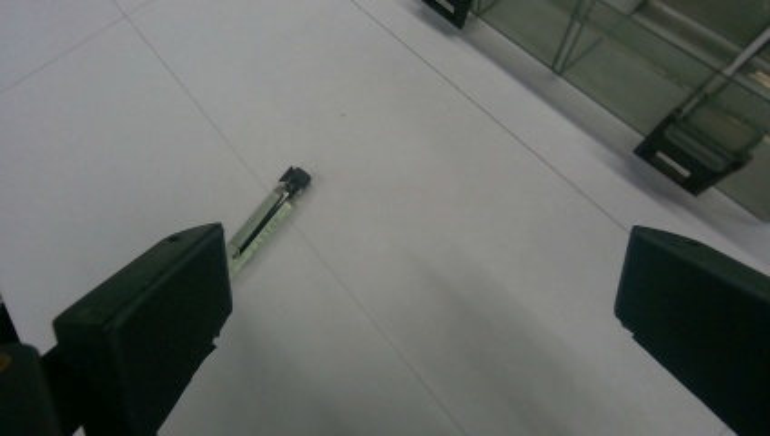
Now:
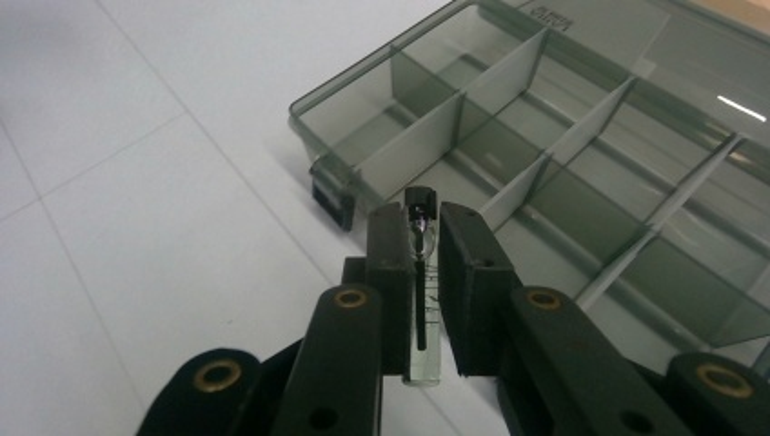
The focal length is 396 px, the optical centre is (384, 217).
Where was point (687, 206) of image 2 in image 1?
out of view
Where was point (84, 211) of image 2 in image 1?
[173, 25]
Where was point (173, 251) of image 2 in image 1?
[272, 56]
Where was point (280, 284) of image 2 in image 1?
[391, 80]
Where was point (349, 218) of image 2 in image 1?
[466, 5]
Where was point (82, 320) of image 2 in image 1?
[190, 120]
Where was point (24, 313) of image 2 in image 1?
[132, 116]
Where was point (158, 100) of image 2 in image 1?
out of view
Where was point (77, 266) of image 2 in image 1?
[175, 74]
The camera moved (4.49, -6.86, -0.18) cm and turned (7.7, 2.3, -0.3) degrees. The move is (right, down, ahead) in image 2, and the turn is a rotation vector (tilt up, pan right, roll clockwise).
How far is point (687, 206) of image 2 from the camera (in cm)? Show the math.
In image 1: out of view, so can't triangulate
Depth by eye ≈ 19.0 cm
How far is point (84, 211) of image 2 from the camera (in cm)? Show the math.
In image 1: (173, 25)
Lens distortion: small
Without the rotation = (173, 25) rotated by (-7.7, -2.3, 0.3) degrees = (165, 83)
Shift in y = 83 - 211 = -128 px
Pixels from centre = 83 - 217 = -134 px
Depth = (focal length * move down - pixels from centre * move ahead) / shift = (396 * (-6.86) - (-134) * (-0.18)) / (-128) = (-2716.56 - 24.12) / (-128) = -2740.68 / (-128) = 21.4 cm
